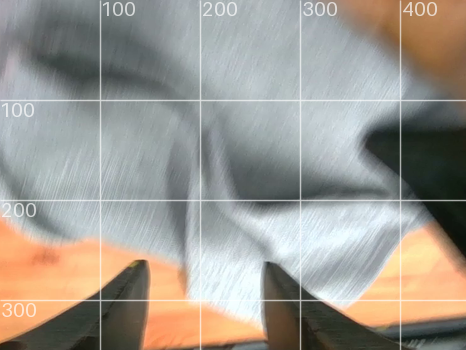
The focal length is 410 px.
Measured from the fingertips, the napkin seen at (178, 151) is 7 cm away.
